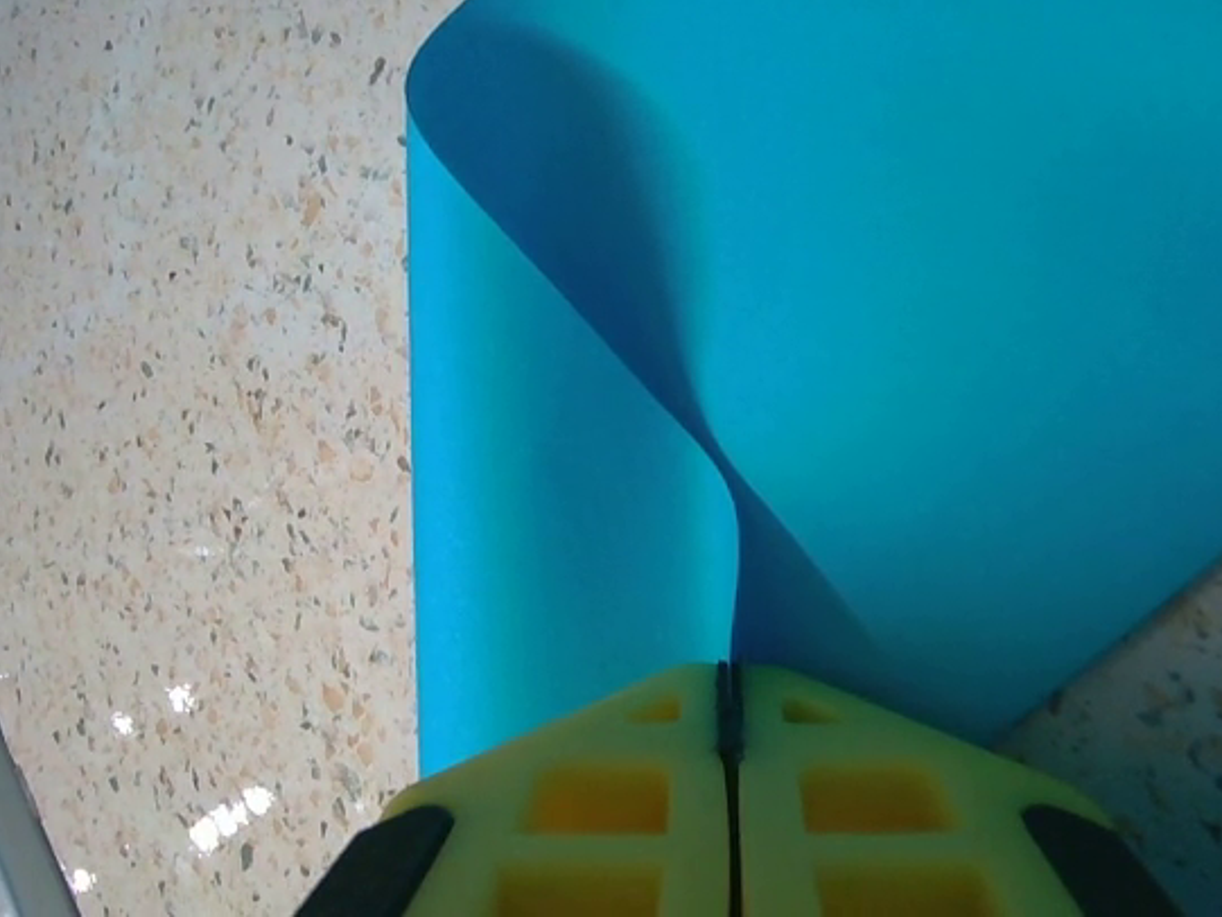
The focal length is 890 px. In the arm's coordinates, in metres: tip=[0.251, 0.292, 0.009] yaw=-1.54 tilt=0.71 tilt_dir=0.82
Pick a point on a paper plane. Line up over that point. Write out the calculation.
Paper plane: pixel (1013, 240)
Where the gripper would land: (749, 703)
Gap right in the picture ≈ 0.029 m
Gap up in the picture ≈ 0.047 m
Picture right, in the arm's axes = (cos(yaw), sin(yaw)) = (cos(-1.54), sin(-1.54)) = (0.031, -1.000)
Picture up, in the arm's axes = (-sin(yaw), cos(yaw)) = (1.000, 0.031)
Move = gap right × picture right + gap up × picture up = 0.029 × (0.031, -1.000) + 0.047 × (1.000, 0.031) = (0.048, -0.028) m
Goal = tip + move = (0.251, 0.292) + (0.048, -0.028) = (0.299, 0.264) m
Length of the move = √(0.048² + (-0.028)²) = 0.056 m
Lined up before the move (within 0.02 m)? 0.056 ≥ 0.02, so no
